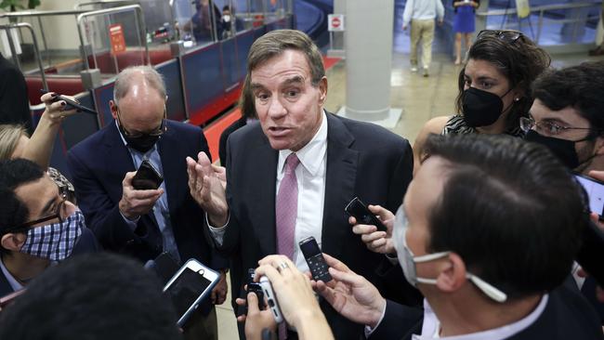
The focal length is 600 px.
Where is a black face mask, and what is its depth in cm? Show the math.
Pixel: (558, 148)
Opposite edges: (526, 133), (586, 161)
Span in pixels = √((586 - 526)² + (161 - 133)²) = 66 px
True span ≈ 13.3 cm
Depth = focal length · true span / span in pixels = 600 · 13.3 / 66 = 120.9 cm
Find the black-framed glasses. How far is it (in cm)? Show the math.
Pixel: (548, 126)
Opposite edges: (520, 124), (599, 131)
Span in pixels = √((599 - 520)² + (131 - 124)²) = 79 px
True span ≈ 16.2 cm
Depth = focal length · true span / span in pixels = 600 · 16.2 / 79 = 123.0 cm
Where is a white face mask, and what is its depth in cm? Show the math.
Pixel: (413, 260)
Opposite edges: (392, 238), (502, 302)
Span in pixels = √((502 - 392)² + (302 - 238)²) = 127 px
True span ≈ 18.4 cm
Depth = focal length · true span / span in pixels = 600 · 18.4 / 127 = 86.9 cm
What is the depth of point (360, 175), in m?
1.174
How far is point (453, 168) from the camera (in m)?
0.799
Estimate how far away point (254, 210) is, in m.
1.198
